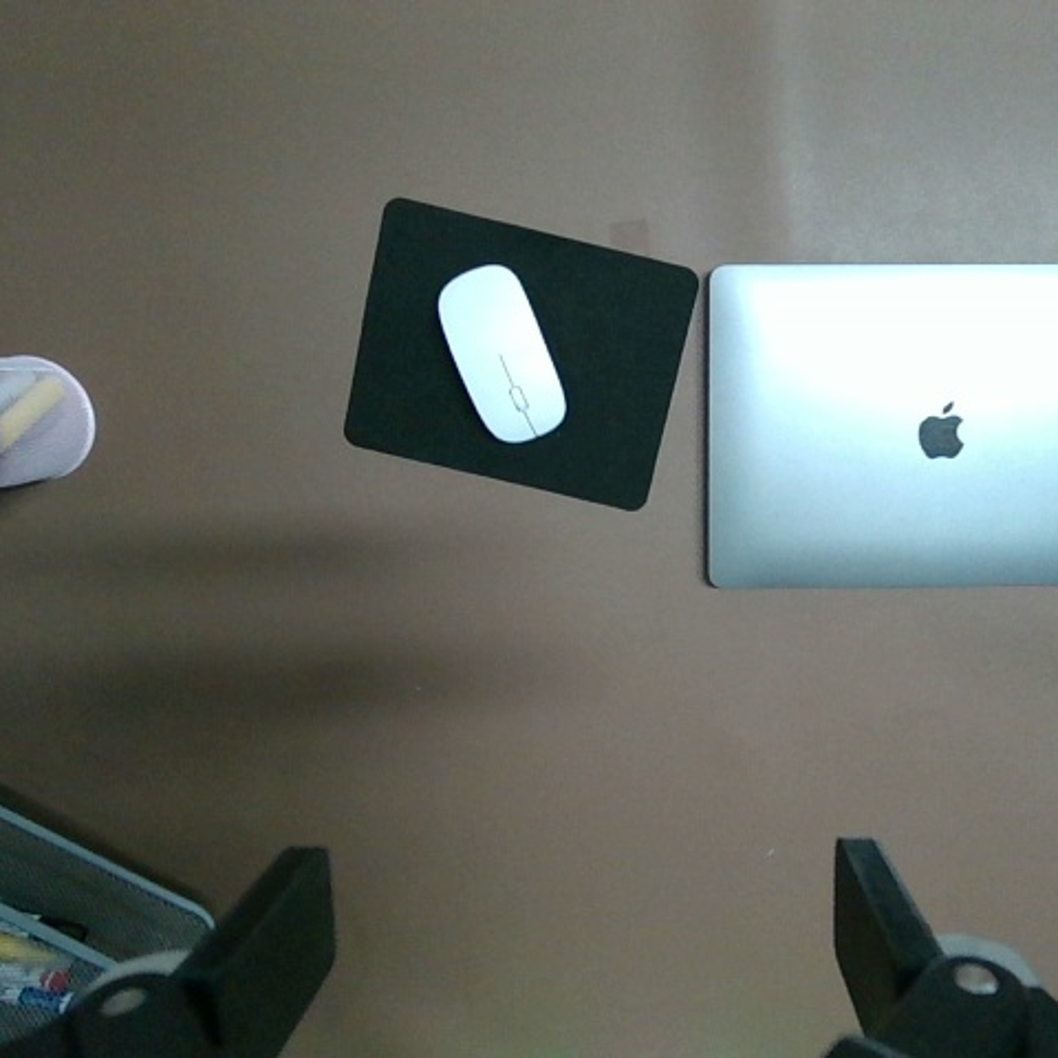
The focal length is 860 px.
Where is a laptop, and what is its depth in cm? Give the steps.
Location: (926, 424)
Endpoints: (942, 265), (942, 585)
Apparent span = 585 - 265 = 320 px
True span ≈ 21.0 cm
Distance = focal length × true span / apparent span = 860 × 21.0 / 320 = 56.4 cm
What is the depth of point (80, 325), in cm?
55.3
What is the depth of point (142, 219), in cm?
54.2
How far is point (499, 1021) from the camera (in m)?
0.643
